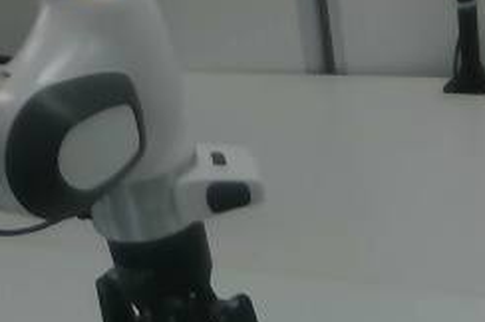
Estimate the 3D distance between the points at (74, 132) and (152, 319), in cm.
23.1
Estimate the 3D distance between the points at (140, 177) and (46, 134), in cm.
11.1
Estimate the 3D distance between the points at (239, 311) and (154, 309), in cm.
7.7
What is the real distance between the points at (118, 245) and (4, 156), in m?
0.164
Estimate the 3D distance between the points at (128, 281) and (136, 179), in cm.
9.2
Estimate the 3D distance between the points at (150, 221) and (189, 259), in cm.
5.1
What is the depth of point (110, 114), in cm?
76.9
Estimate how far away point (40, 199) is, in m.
0.762
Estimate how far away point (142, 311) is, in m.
0.943
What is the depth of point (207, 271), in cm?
91.3
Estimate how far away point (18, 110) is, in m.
0.743
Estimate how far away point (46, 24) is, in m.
0.779
